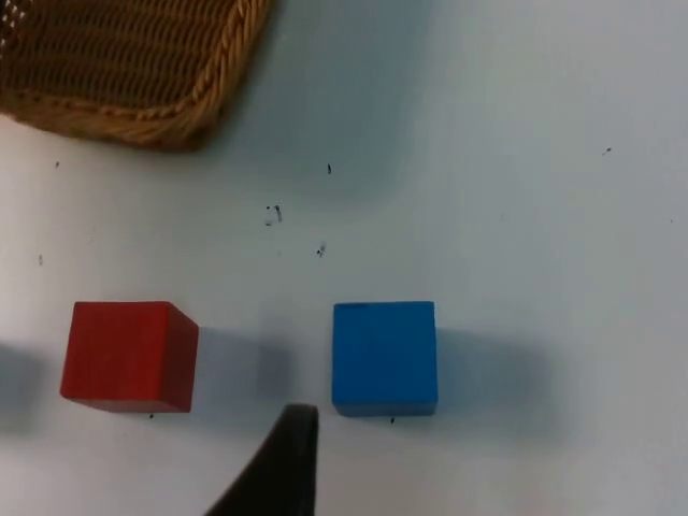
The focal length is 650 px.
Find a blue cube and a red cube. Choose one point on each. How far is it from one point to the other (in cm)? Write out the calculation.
Blue cube: pixel (383, 357), depth ≈ 31.6 cm
Red cube: pixel (128, 355), depth ≈ 32.7 cm
Offset across the image ≈ 12.6 cm
Depth offset = 32.7 - 31.6 = 1.1 cm
Distance = √(offset across the image² + depth offset²) = √(12.6² + 1.1²) = 12.6 cm
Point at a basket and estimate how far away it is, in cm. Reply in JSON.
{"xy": [128, 76], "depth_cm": 43.7}
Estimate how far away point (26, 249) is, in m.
0.412
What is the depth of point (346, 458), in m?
0.350
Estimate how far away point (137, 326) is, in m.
0.332
